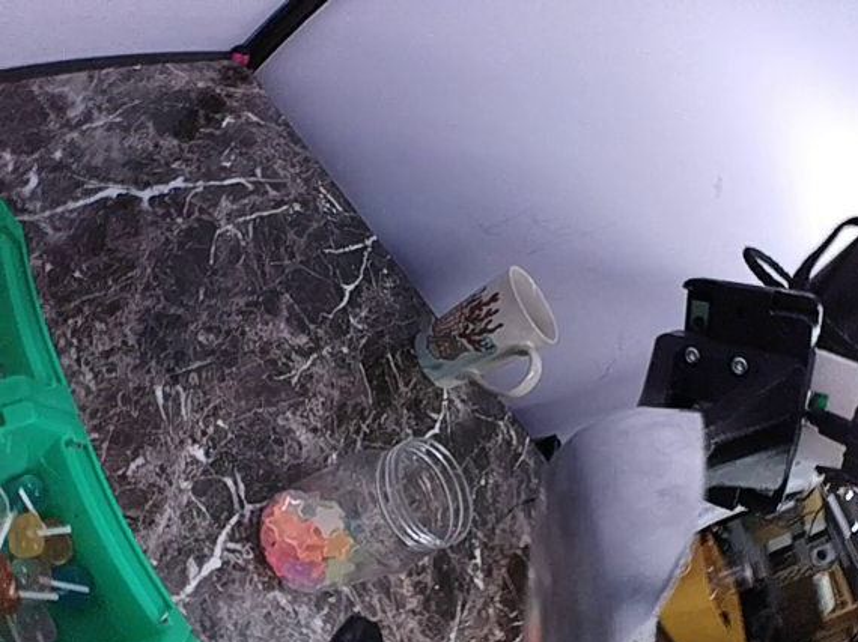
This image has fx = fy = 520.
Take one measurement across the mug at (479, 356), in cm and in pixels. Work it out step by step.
Physical size ≈ 15.2 cm
Endpoints: (439, 385), (550, 308)
Size in the image = √((550 - 439)² + (385 - 308)²) = 135 px
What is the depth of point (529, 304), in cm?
57.2
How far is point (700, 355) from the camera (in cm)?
19.1
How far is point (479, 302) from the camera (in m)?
0.530
